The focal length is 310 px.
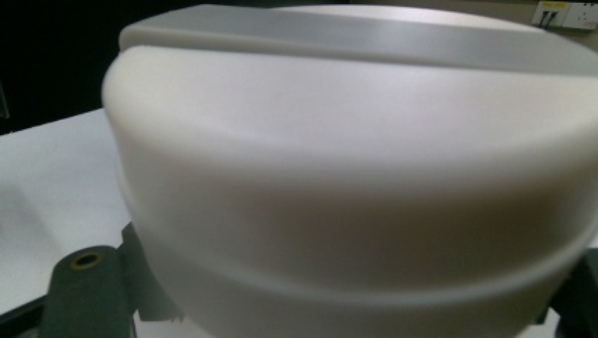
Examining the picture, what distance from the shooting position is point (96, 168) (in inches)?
11.10

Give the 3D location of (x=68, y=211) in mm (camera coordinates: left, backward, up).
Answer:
(176, -233, -33)

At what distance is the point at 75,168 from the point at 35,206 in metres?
0.053

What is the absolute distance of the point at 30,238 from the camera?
21.1 cm

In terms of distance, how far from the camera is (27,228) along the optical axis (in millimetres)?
219

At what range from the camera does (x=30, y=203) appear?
242mm

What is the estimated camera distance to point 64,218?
226mm

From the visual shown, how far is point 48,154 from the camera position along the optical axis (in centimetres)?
30.5

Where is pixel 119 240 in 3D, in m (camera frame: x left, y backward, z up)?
(0.122, -0.208, -0.049)

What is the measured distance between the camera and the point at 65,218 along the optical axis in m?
0.226

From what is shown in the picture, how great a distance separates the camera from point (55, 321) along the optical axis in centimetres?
4.9

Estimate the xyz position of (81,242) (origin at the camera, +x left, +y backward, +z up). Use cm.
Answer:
(14.8, -20.7, -5.1)

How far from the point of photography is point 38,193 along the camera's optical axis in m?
0.252

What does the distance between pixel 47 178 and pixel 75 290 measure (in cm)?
28.3
